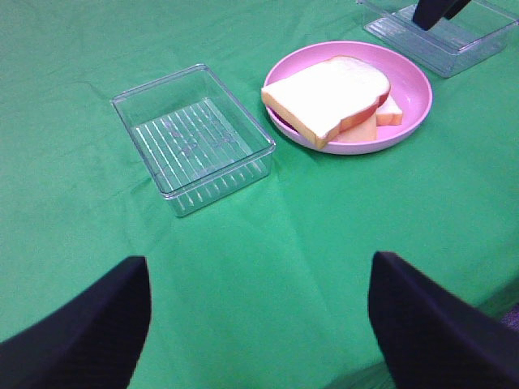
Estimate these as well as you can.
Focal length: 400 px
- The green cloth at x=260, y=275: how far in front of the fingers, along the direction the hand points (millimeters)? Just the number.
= 227
